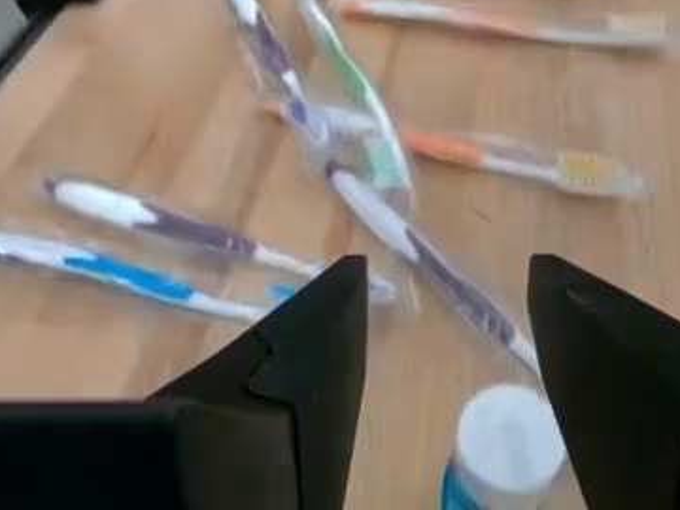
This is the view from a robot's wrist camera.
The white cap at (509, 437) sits four centimetres from the gripper's fingertips.
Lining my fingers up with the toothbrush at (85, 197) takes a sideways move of fifteen centimetres left.
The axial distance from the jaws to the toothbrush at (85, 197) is seventeen centimetres.
